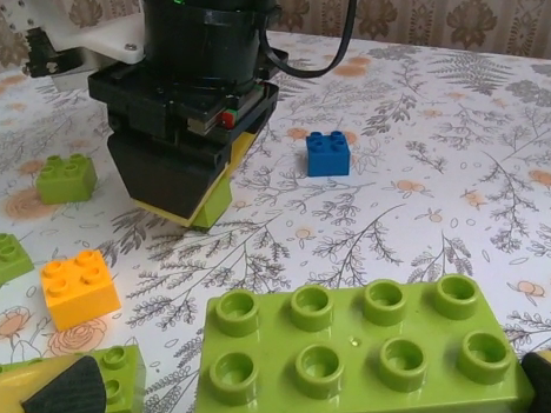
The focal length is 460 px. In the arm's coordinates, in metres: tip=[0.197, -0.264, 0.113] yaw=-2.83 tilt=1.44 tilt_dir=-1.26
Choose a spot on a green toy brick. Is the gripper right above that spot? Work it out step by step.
Green toy brick: pixel (383, 359)
Spot straight below the gripper: (308, 375)
Offset right in the picture ≈ 0.015 m
Offset up in the picture ≈ -0.003 m
Picture right, in the arm's axes = (cos(yaw), sin(yaw)) = (cos(-2.83), sin(-2.83)) = (-0.952, -0.307)
Picture up, in the arm's axes = (-sin(yaw), cos(yaw)) = (0.307, -0.952)
Move = offset right × picture right + offset up × picture up = 0.015 × (-0.952, -0.307) + (-0.003) × (0.307, -0.952) = (-0.015, -0.002) m
New position = tip + move = (0.197, -0.264) + (-0.015, -0.002) = (0.182, -0.266) m
Distance to move = √((-0.015)² + (-0.002)²) = 0.015 m
Lined up (within 0.02 m)? 0.015 < 0.02, so yes
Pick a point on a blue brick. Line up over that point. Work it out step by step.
Blue brick: pixel (327, 153)
Spot straight below the gripper: (308, 375)
Offset right in the picture ≈ 0.017 m
Offset up in the picture ≈ 0.249 m
Picture right, in the arm's axes = (cos(yaw), sin(yaw)) = (cos(-2.83), sin(-2.83)) = (-0.952, -0.307)
Picture up, in the arm's axes = (-sin(yaw), cos(yaw)) = (0.307, -0.952)
Move = offset right × picture right + offset up × picture up = 0.017 × (-0.952, -0.307) + 0.249 × (0.307, -0.952) = (0.060, -0.242) m
New position = tip + move = (0.197, -0.264) + (0.060, -0.242) = (0.257, -0.506) m
Distance to move = √(0.060² + (-0.242)²) = 0.249 m
Lined up before moving (within 0.02 m)? 0.249 ≥ 0.02, so no
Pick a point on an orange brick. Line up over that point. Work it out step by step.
Orange brick: pixel (77, 284)
Spot straight below the gripper: (308, 375)
Offset right in the picture ≈ -0.117 m
Offset up in the picture ≈ 0.113 m
Picture right, in the arm's axes = (cos(yaw), sin(yaw)) = (cos(-2.83), sin(-2.83)) = (-0.952, -0.307)
Picture up, in the arm's axes = (-sin(yaw), cos(yaw)) = (0.307, -0.952)
Move = offset right × picture right + offset up × picture up = -0.117 × (-0.952, -0.307) + 0.113 × (0.307, -0.952) = (0.146, -0.072) m
New position = tip + move = (0.197, -0.264) + (0.146, -0.072) = (0.343, -0.336) m
Distance to move = √(0.146² + (-0.072)²) = 0.163 m
Lined up before moving (within 0.02 m)? 0.163 ≥ 0.02, so no
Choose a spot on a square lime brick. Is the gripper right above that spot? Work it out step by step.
Square lime brick: pixel (66, 180)
Spot straight below the gripper: (308, 375)
Offset right in the picture ≈ -0.165 m
Offset up in the picture ≈ 0.215 m
Picture right, in the arm's axes = (cos(yaw), sin(yaw)) = (cos(-2.83), sin(-2.83)) = (-0.952, -0.307)
Picture up, in the arm's axes = (-sin(yaw), cos(yaw)) = (0.307, -0.952)
Move = offset right × picture right + offset up × picture up = -0.165 × (-0.952, -0.307) + 0.215 × (0.307, -0.952) = (0.223, -0.154) m
New position = tip + move = (0.197, -0.264) + (0.223, -0.154) = (0.420, -0.418) m
Distance to move = √(0.223² + (-0.154)²) = 0.271 m
Lined up (within 0.02 m)? 0.271 ≥ 0.02, so no
